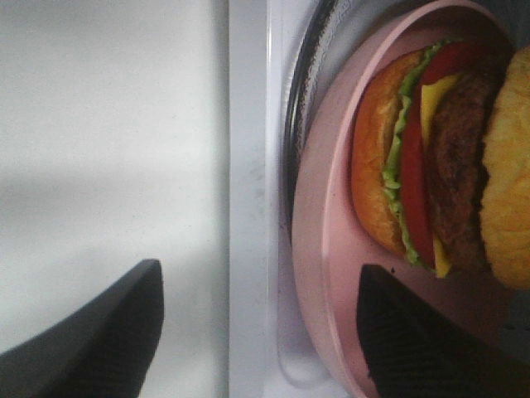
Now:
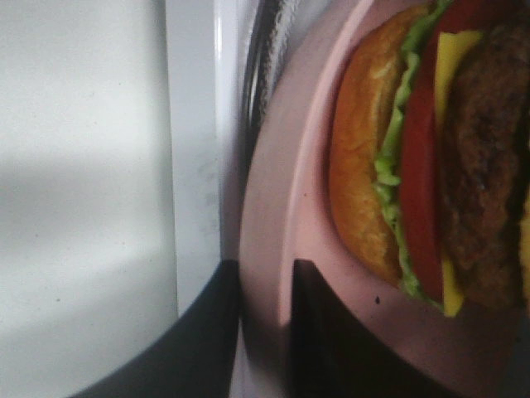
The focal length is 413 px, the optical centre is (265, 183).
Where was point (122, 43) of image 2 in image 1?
[197, 78]
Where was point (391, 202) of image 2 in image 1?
[395, 200]
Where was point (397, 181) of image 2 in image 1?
[398, 185]
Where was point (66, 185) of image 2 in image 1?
[156, 180]
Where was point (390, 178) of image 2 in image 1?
[393, 184]
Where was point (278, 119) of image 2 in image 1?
[312, 140]
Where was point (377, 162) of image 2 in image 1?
[384, 172]
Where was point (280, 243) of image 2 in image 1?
[311, 222]
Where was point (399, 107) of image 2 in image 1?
[397, 135]
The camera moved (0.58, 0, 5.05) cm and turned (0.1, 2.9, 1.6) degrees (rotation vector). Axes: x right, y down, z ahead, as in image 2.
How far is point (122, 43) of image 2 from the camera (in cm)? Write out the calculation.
Match in image 1: (197, 78)
Lens distortion: small
Corrected for the turn = (197, 78) rotated by (-0.1, -2.9, -1.6) degrees = (172, 80)
Parallax in x = 172 - 122 = 50 px
Pixels from centre = 172 - 265 = -93 px
Depth = (focal length * move right - pixels from centre * move ahead) / parallax = (413 * 0.58 - (-93) * 5.05) / 50 = (239.54 - (-469.65)) / 50 = 709.19 / 50 = 14.2 cm
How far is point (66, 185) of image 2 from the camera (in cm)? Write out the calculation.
Match in image 1: (156, 180)
Lens distortion: small
Corrected for the turn = (156, 180) rotated by (-0.1, -2.9, -1.6) degrees = (133, 184)
Parallax in x = 133 - 66 = 67 px
Pixels from centre = 133 - 265 = -132 px
Depth = (focal length * move right - pixels from centre * move ahead) / parallax = (413 * 0.58 - (-132) * 5.05) / 67 = (239.54 - (-666.6)) / 67 = 906.14 / 67 = 13.5 cm
